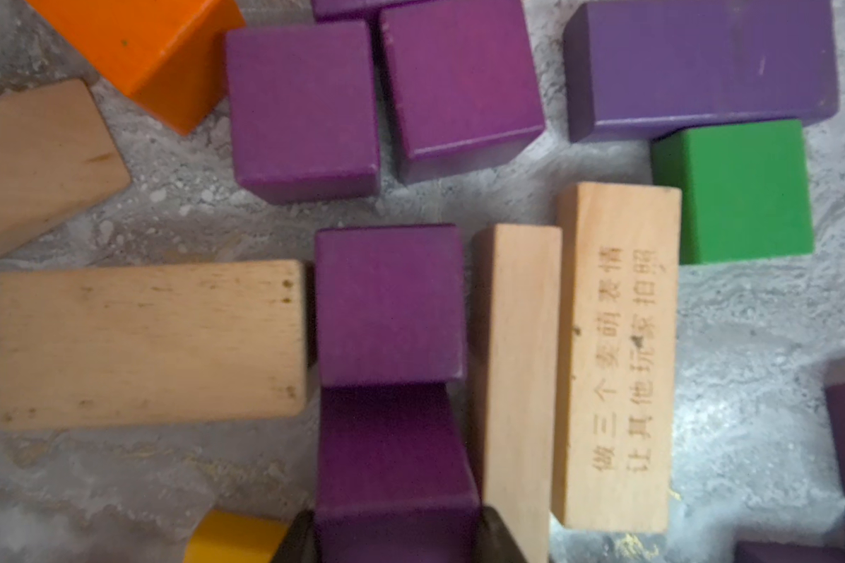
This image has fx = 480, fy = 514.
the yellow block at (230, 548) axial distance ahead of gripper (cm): 0.5
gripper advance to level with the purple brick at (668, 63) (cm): 5.7
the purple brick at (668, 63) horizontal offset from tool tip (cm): right by 6.4
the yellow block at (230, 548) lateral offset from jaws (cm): left by 3.7
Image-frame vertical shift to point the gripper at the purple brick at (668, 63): up
